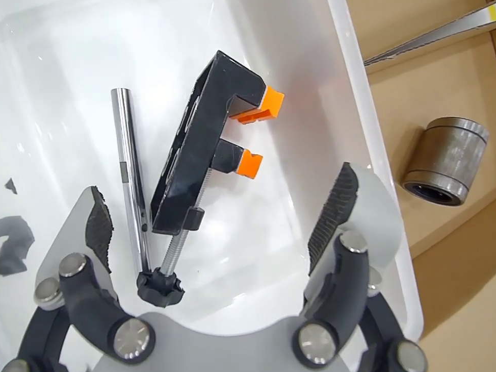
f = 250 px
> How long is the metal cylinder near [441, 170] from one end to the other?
0.083 m
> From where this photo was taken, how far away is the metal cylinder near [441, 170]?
0.207 m
